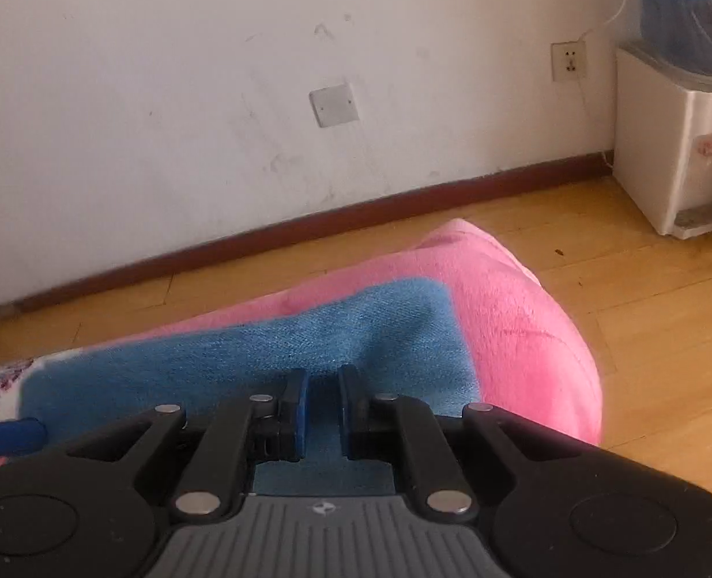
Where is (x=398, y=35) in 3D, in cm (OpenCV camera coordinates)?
(8.7, -46.9, 70.6)

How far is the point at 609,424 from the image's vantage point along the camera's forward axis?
0.584 metres

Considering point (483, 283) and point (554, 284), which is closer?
point (483, 283)

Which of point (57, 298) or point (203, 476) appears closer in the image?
point (203, 476)

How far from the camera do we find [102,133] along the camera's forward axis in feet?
2.683

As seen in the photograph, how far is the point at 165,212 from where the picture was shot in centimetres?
99.0

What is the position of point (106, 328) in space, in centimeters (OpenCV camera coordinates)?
(-68.0, 11.2, 104.8)

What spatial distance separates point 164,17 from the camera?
2.129 ft

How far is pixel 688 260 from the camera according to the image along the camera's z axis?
703 mm

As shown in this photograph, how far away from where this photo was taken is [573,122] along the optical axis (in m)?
0.819

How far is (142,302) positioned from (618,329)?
112.5cm

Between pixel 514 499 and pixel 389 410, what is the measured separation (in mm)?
37

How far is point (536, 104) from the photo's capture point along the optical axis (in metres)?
0.796

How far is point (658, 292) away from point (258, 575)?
2.897 ft

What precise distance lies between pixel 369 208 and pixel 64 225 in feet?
2.741

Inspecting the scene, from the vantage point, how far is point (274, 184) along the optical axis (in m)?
0.948

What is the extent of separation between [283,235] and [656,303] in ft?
2.779

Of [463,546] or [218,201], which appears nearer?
[463,546]

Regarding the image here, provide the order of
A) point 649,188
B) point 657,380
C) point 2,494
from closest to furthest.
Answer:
point 2,494 → point 657,380 → point 649,188

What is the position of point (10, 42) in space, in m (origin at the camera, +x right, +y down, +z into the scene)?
(-0.757, -0.549, 0.610)

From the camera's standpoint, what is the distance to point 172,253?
1077mm

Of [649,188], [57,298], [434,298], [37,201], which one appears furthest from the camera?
[57,298]

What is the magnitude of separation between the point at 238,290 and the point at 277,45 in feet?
1.859
